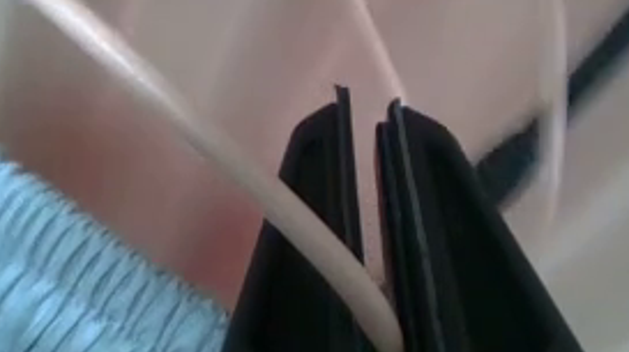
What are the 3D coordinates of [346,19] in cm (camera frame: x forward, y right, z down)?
(60.4, 2.6, -12.6)

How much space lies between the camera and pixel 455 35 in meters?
0.613

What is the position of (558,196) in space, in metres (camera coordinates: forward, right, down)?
(0.766, 0.249, 0.022)

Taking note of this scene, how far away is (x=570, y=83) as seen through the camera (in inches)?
25.69

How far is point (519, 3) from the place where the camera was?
1.921 ft

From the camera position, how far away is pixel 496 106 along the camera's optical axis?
0.669 metres

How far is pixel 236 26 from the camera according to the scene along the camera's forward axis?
2.041 ft

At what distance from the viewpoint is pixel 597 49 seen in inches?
24.48

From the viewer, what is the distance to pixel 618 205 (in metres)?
0.778

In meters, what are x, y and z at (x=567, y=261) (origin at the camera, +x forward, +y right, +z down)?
(0.833, 0.281, 0.095)

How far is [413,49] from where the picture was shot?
2.055ft

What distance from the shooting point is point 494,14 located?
0.594 metres
